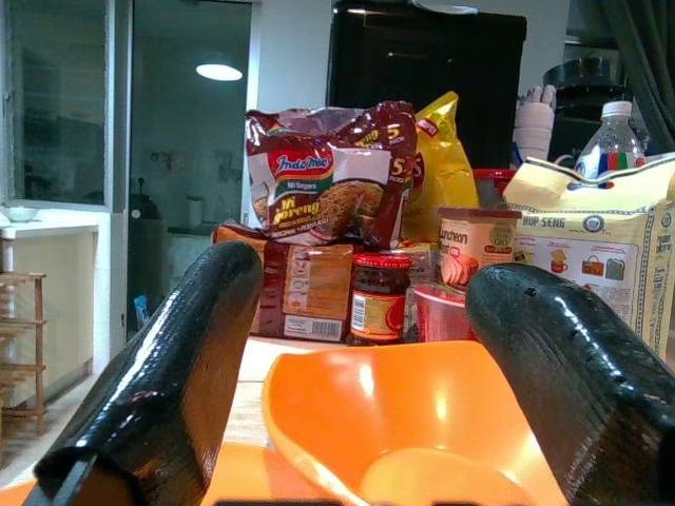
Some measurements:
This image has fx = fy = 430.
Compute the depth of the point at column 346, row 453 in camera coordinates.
241 millimeters.
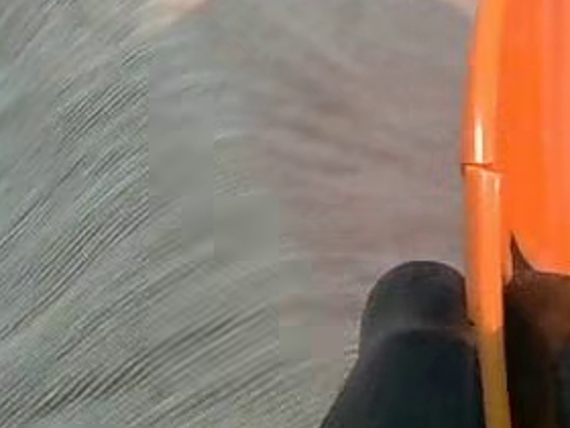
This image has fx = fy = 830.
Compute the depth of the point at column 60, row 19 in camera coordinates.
212 millimeters.
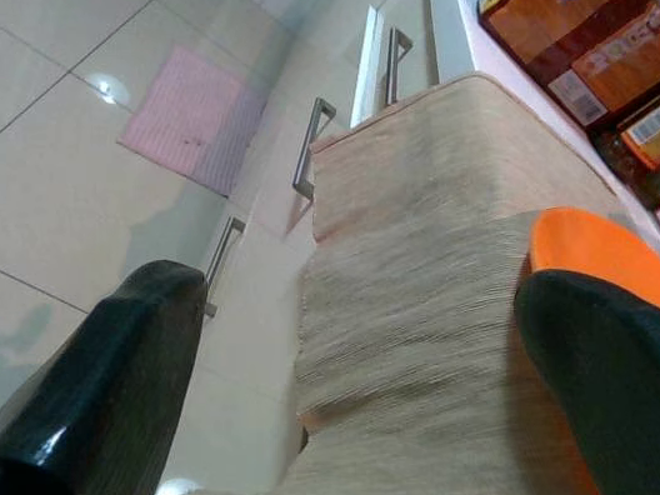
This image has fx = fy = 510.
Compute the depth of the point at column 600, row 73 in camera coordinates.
480 millimeters.
